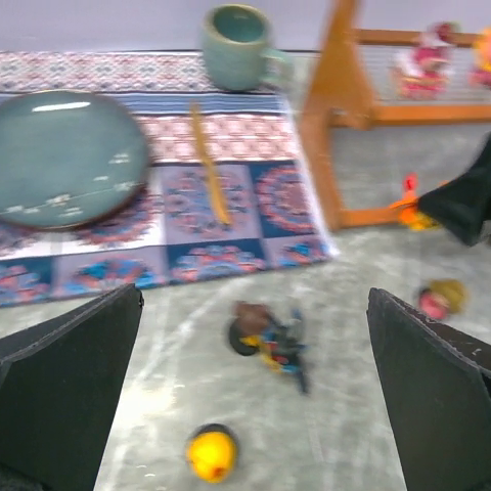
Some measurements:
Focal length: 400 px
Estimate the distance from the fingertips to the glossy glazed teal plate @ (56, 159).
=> 44.3 cm.
